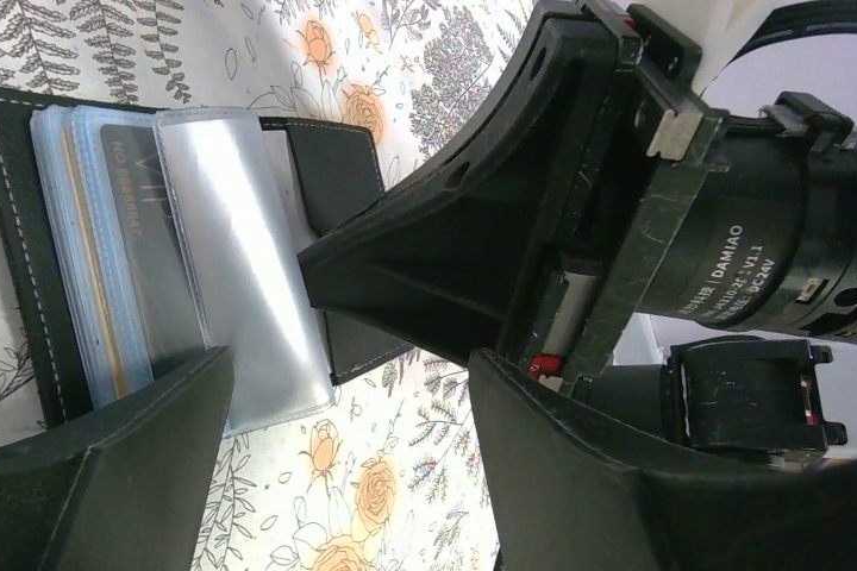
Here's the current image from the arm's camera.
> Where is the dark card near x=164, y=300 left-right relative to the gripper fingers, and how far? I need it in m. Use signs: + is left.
+0.051
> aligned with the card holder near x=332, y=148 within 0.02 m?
yep
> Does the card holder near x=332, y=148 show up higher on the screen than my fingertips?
yep
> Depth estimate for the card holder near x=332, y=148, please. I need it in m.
0.210
